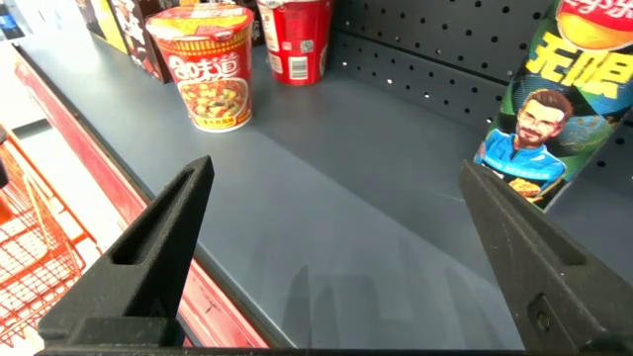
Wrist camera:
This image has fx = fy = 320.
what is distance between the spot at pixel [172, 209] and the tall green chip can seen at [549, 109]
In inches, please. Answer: 8.5
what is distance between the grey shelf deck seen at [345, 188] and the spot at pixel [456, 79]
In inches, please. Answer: 6.4
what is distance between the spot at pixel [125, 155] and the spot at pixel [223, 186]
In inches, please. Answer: 4.6
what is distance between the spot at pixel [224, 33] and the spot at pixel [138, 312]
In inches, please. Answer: 10.1
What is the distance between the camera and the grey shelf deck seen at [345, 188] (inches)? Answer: 10.9
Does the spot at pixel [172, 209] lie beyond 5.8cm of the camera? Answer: Yes.
